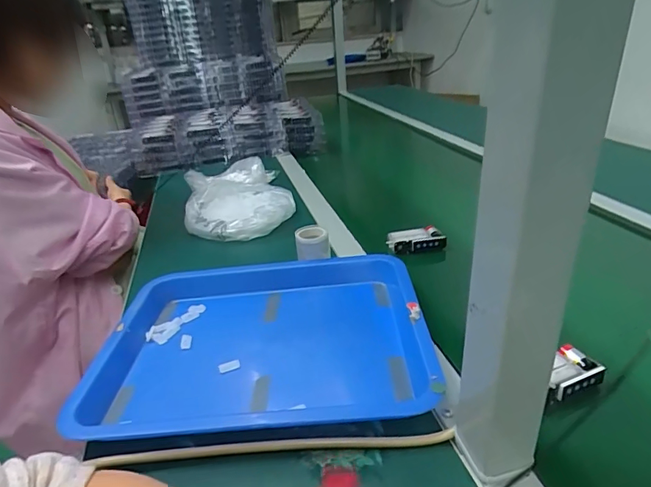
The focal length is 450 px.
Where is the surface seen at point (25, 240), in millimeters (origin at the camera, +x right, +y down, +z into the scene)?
(-437, -4, 651)

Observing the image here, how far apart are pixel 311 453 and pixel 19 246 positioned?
0.544 m

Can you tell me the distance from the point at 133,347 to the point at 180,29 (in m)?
1.452

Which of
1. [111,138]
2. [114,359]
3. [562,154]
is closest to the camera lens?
[562,154]

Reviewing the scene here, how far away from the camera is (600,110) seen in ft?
0.692

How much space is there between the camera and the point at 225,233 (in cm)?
72.5

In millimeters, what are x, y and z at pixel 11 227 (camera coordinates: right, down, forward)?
(-450, -22, 640)

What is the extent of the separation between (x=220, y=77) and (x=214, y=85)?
0.059m

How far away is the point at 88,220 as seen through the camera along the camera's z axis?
71.2 centimetres

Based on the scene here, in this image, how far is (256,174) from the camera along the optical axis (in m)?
0.961

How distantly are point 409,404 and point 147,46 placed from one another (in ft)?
5.727

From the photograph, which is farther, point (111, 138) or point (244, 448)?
point (111, 138)

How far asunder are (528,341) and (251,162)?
79.6 centimetres

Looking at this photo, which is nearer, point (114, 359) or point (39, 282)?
point (114, 359)

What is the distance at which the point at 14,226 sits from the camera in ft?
2.109

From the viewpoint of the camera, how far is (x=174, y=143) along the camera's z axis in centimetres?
112.8

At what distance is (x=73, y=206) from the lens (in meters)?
0.690

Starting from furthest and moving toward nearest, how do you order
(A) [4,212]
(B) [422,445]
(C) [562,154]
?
(A) [4,212] > (B) [422,445] > (C) [562,154]

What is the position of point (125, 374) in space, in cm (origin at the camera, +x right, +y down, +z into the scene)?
(-20.7, 13.5, 46.1)

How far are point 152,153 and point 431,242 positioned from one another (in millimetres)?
847

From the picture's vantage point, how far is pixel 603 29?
0.627 ft

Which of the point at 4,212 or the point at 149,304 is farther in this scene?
the point at 4,212

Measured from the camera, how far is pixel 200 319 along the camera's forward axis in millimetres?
540
